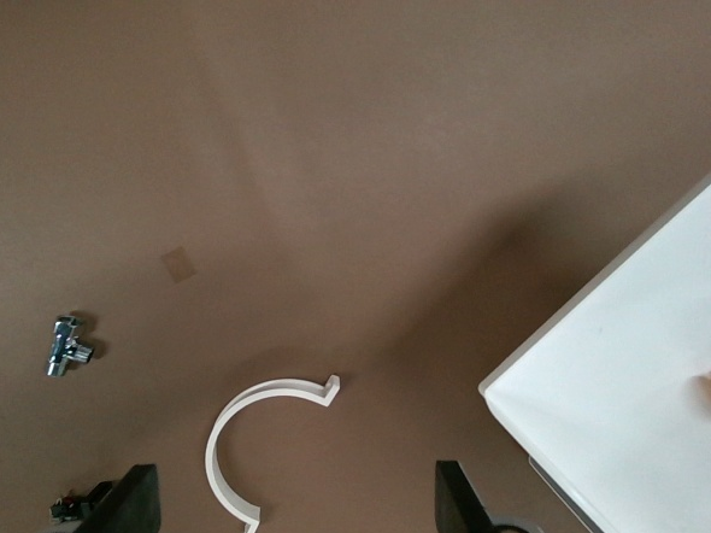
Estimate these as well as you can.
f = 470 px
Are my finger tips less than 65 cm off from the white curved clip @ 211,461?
Yes.
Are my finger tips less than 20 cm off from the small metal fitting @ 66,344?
No.
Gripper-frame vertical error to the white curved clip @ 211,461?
13.2 cm down.
